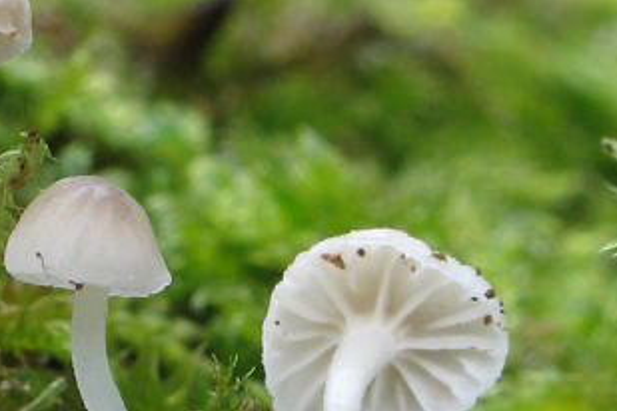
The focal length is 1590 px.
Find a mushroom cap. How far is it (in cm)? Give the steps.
Position in the image: (398, 328)
Edge pixels: (264, 338), (508, 334)
Span in the image = √((508 - 264)² + (338 - 334)²) = 244 px
Physical span ≈ 1.1 cm
Depth = focal length · physical span / span in the image = 1590 · 1.1 / 244 = 7.2 cm
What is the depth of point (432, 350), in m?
0.075
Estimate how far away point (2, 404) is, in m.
0.081
